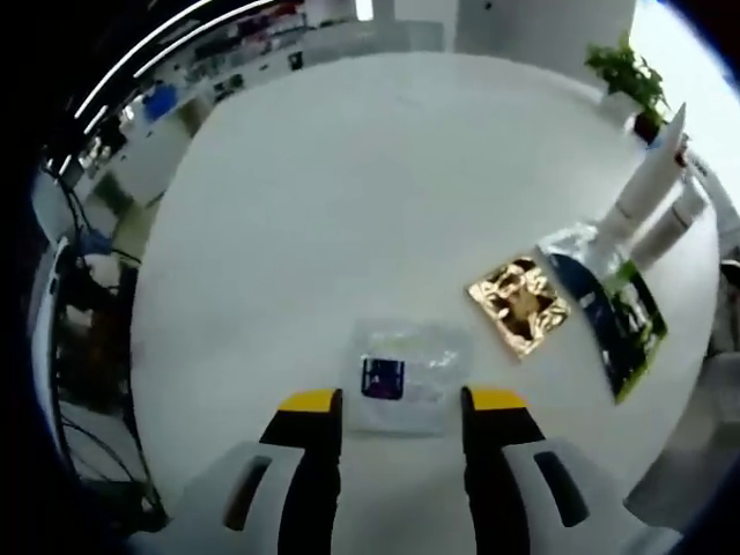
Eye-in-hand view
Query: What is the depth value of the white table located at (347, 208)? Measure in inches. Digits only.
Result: 7.9
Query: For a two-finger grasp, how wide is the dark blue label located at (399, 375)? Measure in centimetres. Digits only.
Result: 2.3
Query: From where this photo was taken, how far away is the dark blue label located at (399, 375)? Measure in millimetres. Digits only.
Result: 123
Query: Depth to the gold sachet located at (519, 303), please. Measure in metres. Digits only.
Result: 0.157
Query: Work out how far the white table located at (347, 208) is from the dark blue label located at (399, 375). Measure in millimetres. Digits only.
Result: 143
